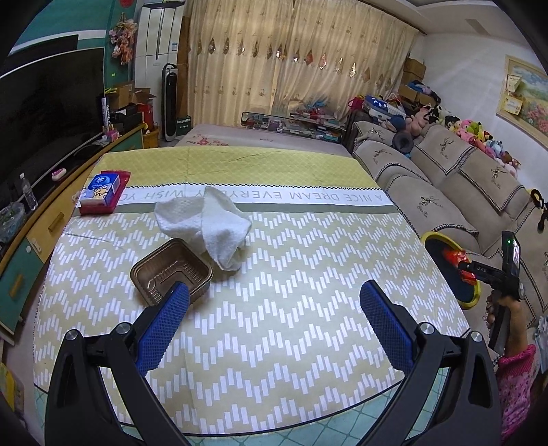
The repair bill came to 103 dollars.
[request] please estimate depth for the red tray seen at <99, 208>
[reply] Roughly 0.24 m from the viewpoint.
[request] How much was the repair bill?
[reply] The repair bill was 103 dollars.
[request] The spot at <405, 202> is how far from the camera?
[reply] Roughly 1.18 m.
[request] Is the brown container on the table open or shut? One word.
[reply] Open
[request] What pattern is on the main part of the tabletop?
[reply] It has a pale pattern of small, repeated geometric shapes.
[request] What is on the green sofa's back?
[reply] The sofa is grey, not green, and soft toys are piled along its back.
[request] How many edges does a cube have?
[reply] A cube has 12 edges.
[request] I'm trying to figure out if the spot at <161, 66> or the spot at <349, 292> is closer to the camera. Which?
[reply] The spot at <349, 292> sits closer.
